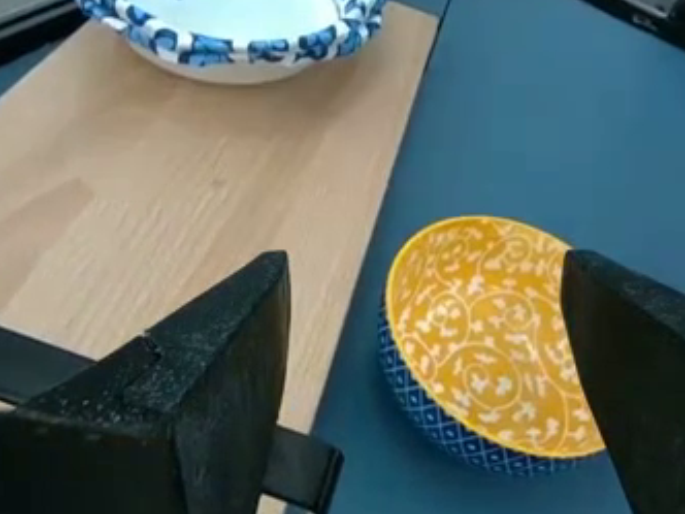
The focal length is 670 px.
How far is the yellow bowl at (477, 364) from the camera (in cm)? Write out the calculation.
Physical size ≈ 11.8 cm
Opposite edges: (460, 217), (503, 471)
Size in pixels = sqrt((503 - 460)^2 + (471 - 217)^2) = 258 px
Depth = focal length * physical size / size in pixels = 670 * 11.8 / 258 = 30.6 cm
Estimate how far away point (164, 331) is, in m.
0.077
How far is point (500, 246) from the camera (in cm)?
34.3
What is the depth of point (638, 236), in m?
0.458
